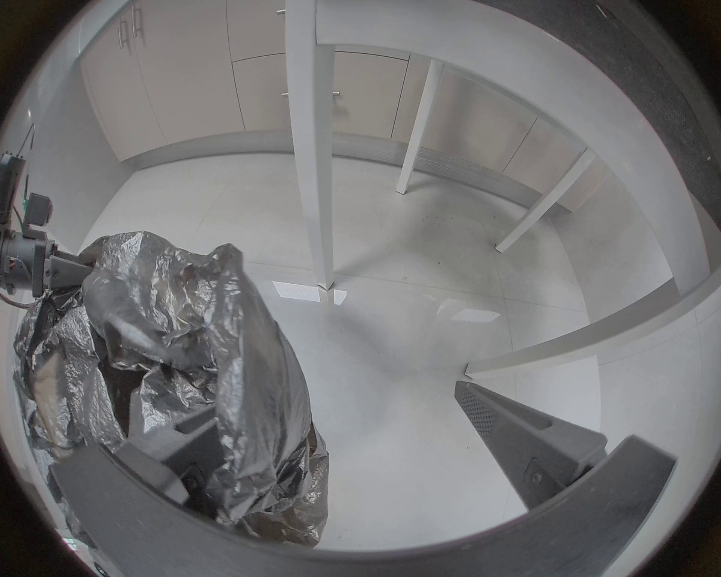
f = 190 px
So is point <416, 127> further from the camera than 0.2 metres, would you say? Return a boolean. true
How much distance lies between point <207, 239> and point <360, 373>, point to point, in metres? Looks like 0.468 metres.
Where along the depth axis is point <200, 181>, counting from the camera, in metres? Roughly 0.490 metres.
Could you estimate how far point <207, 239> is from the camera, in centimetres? Its depth is about 39.6 centimetres.
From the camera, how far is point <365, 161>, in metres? Close to 0.592 metres.
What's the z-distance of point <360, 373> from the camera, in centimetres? Close to 31.5 centimetres.
